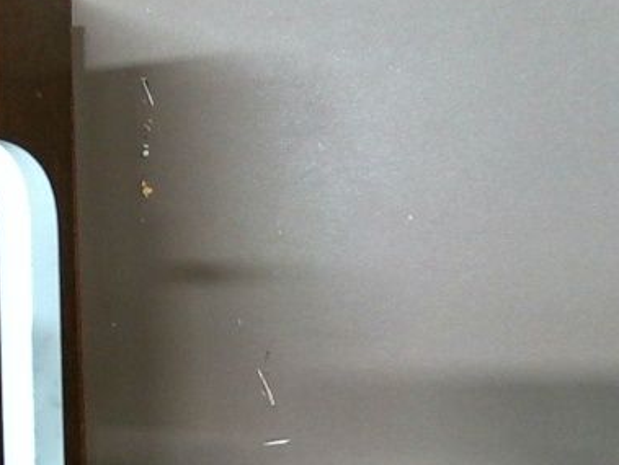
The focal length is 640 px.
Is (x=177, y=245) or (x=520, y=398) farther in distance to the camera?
(x=177, y=245)

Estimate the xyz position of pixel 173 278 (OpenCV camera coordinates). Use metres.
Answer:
(-0.061, 0.021, 0.281)

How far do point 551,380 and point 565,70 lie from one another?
4.78 inches

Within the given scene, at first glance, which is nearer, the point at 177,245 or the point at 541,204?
the point at 541,204

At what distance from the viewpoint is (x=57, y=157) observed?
0.272 metres

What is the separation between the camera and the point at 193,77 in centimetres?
28.0

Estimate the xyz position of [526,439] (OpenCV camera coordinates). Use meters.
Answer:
(0.086, 0.083, 0.257)

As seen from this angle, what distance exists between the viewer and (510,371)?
10.15 inches

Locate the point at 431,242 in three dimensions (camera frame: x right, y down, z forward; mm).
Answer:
(49, 4, 263)

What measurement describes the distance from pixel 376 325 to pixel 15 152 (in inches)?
6.74

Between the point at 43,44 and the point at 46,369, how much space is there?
0.182 m

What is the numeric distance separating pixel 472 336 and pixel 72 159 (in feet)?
0.633

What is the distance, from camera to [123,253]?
285 millimetres

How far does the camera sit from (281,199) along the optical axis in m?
0.273

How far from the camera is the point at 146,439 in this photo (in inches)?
11.16

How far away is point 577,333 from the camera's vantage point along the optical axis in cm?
25.4

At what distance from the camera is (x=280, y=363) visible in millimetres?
273

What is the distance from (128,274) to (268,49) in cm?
11.9

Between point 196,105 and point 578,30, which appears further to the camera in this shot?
point 196,105

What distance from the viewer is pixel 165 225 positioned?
28.2cm

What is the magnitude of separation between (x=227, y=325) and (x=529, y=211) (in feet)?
0.439
